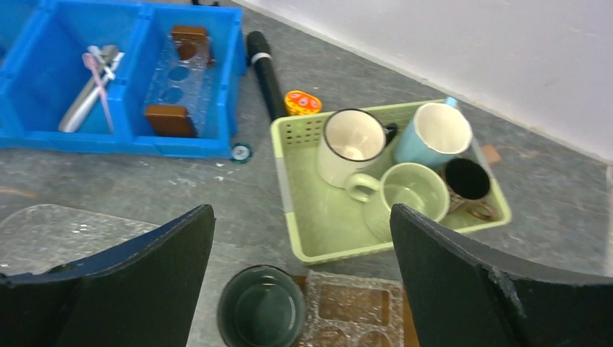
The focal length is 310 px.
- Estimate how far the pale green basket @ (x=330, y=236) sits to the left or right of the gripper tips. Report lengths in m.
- Right 0.039 m.
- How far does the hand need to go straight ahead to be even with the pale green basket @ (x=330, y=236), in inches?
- ~5.5 in.
